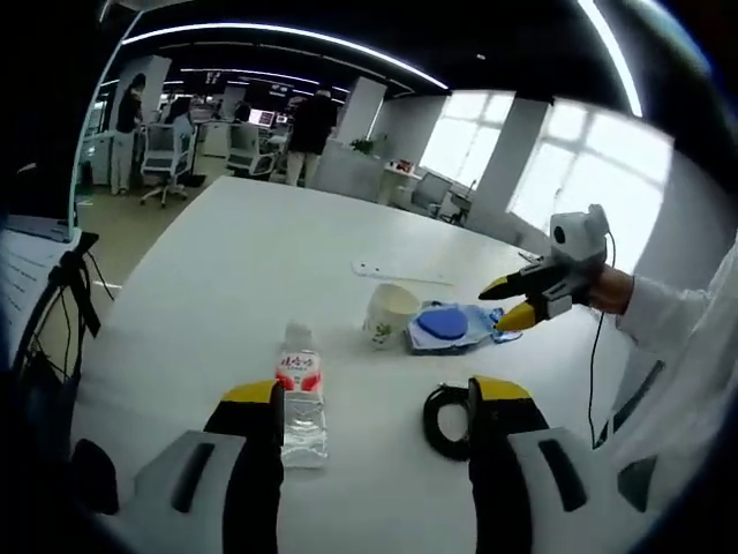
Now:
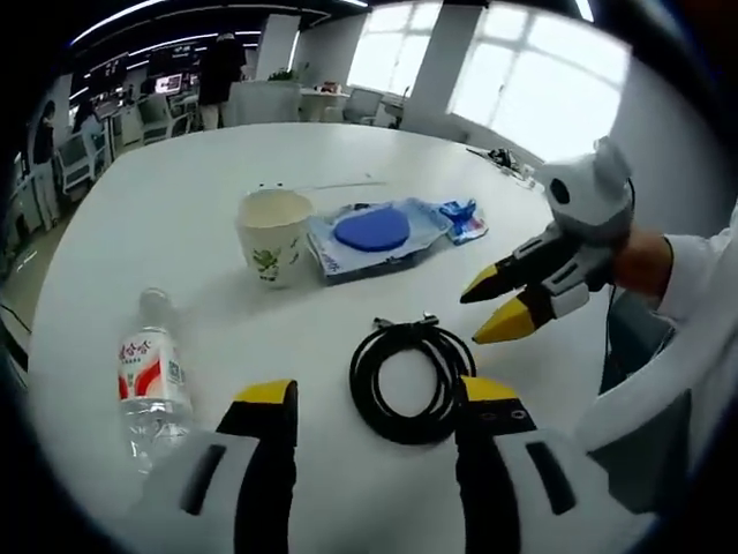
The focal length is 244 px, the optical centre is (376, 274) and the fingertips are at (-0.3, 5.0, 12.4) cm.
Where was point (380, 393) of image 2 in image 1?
[438, 425]
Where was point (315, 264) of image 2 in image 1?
[405, 339]
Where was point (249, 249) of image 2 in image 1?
[376, 321]
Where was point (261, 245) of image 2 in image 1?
[387, 321]
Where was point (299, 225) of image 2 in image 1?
[410, 315]
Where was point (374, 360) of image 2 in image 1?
[436, 405]
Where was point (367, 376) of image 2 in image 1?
[432, 414]
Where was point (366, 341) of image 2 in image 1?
[433, 392]
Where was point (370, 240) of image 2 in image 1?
[441, 330]
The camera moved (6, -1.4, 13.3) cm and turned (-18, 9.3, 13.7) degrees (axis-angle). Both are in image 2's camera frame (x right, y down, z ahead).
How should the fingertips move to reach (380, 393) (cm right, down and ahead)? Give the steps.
In image 1: (438, 425)
Lens distortion: too large to triangulate
Depth by eye ≈ 17.6 cm
Right of the camera ≈ 0.3 cm
Down from the camera ≈ 9.3 cm
Offset = (right, down, depth) - fingertips = (0.3, 9.3, 17.6) - (-0.3, 5.0, 12.4) = (0.6, 4.3, 5.2) cm
Would closing now pinch that exact spot? no
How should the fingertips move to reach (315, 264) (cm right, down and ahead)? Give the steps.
In image 1: (405, 339)
Lens distortion: small
With the camera's turn undone = (405, 339) rotated by (18, -9.3, -13.7) degrees = (370, 258)
Shift in x = 370 - 315 = 55 px
Pixels from centre = 370 - 376 = -6 px
Depth = (focal length × move right - pixels from centre × move ahead) / shift = (244 × 6 - (-6) × 13.3) / 55 = (1464 - (-79.8)) / 55 = 1543.8 / 55 = 28.1 cm
Right of the camera ≈ -7.2 cm
Down from the camera ≈ -1.2 cm
Offset = (right, down, depth) - fingertips = (-7.2, -1.2, 28.1) - (-0.3, 5.0, 12.4) = (-6.9, -6.2, 15.7) cm
Would closing now pinch that exact spot? no
